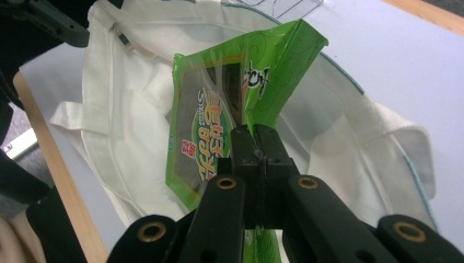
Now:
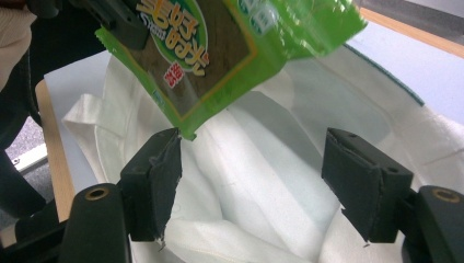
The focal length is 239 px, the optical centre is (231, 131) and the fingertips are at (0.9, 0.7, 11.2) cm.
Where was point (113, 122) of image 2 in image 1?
[96, 124]
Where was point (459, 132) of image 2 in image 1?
[388, 117]
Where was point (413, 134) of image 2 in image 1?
[356, 117]
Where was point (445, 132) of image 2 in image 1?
[378, 117]
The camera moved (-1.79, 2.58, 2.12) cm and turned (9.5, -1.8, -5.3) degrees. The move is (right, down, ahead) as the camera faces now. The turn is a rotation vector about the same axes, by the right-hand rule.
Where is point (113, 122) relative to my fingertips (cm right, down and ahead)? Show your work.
In image 1: (96, 124)
Lens distortion: small
With the camera's turn undone = (96, 124) rotated by (-9.5, 1.8, 5.3) degrees = (105, 152)
Shift in y = 152 − 122 = 30 px
Pixels from centre = 152 − 131 = 21 px
Depth = (focal length × move down − pixels from centre × move ahead) ÷ shift = (239 × 2.58 − 21 × 2.12) ÷ 30 = (616.62 − 44.52) ÷ 30 = 572.1 ÷ 30 = 19.1 cm
Right of the camera = (x − centre x) × depth ÷ focal length = (113 − 231) × 19.1 ÷ 239 = -9.4 cm
Down from the camera = (y − centre y) × depth ÷ focal length = (122 − 131) × 19.1 ÷ 239 = -0.7 cm
Offset = (right, down, depth) − fingertips = (-9.4, -0.7, 19.1) − (0.9, 0.7, 11.2) = (-10.3, -1.4, 7.9) cm
If I closed now, would that point be between the fingertips? no
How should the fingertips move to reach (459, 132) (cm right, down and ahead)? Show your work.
In image 1: (388, 117)
Lens distortion: small
With the camera's turn undone = (388, 117) rotated by (-9.5, 1.8, 5.3) degrees = (399, 172)
Shift in x = 399 − 459 = -60 px
Pixels from centre = 399 − 231 = 168 px
Depth = (focal length × move right − pixels from centre × move ahead) ÷ shift = (239 × (-1.79) − 168 × 2.12) ÷ (-60) = (-427.81 − 356.16) ÷ (-60) = -783.97 ÷ (-60) = 13.1 cm
Right of the camera = (x − centre x) × depth ÷ focal length = (459 − 231) × 13.1 ÷ 239 = 12.5 cm
Down from the camera = (y − centre y) × depth ÷ focal length = (132 − 131) × 13.1 ÷ 239 = 0.1 cm
Offset = (right, down, depth) − fingertips = (12.5, 0.1, 13.1) − (0.9, 0.7, 11.2) = (11.6, -0.6, 1.9) cm
If I closed now, would that point be between the fingertips? no
